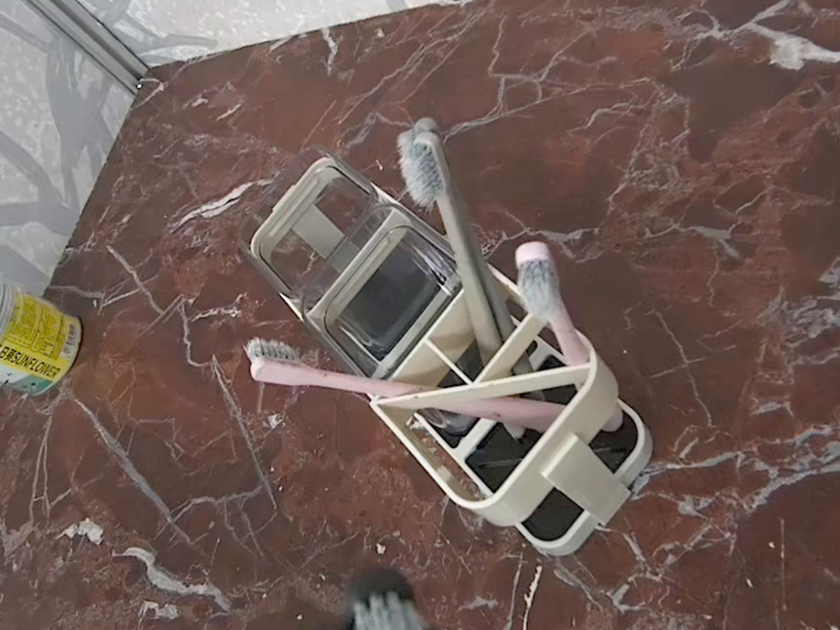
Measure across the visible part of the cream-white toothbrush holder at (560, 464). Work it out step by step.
Real size ≈ 12.7 cm
Edges: (420, 338), (620, 506)
Apparent size = sqrt((620 - 420)^2 + (506 - 338)^2) = 261 px
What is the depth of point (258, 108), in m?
0.647
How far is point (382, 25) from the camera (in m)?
0.600
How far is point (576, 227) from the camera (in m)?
0.413
